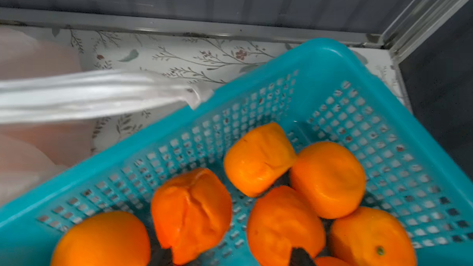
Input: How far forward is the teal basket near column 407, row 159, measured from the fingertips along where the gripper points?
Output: 13.9 cm.
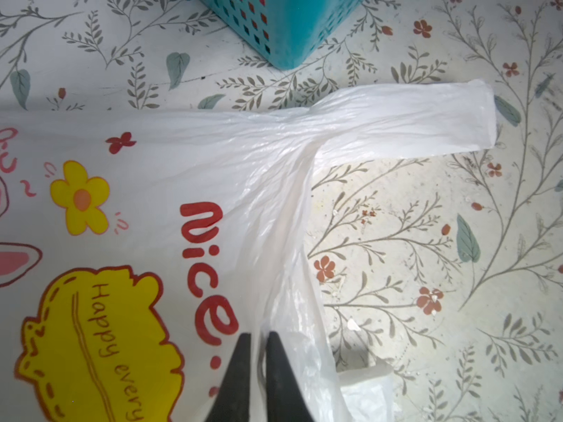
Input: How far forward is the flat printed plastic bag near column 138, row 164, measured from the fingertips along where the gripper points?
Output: 9.9 cm.
